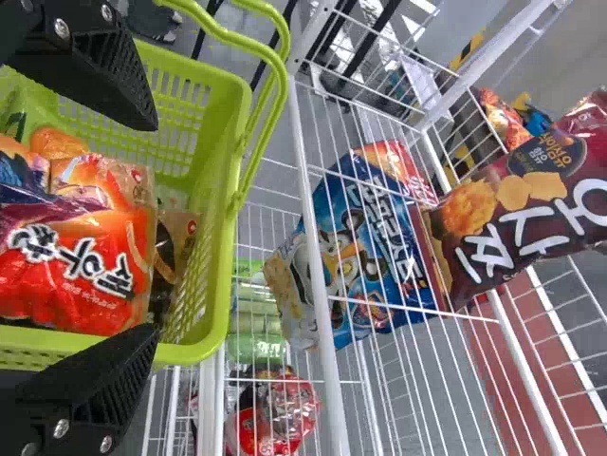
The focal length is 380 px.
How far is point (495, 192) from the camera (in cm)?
39.3
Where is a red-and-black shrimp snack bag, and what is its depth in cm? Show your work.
Position in the image: (534, 204)
Opposite edges: (502, 157), (567, 253)
Apparent size = √((567 − 502)² + (253 − 157)²) = 116 px
Physical size ≈ 11.9 cm
Distance = focal length × physical size ÷ apparent size = 380 × 11.9 ÷ 116 = 39.0 cm
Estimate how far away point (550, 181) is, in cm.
36.2
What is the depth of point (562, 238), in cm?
34.6
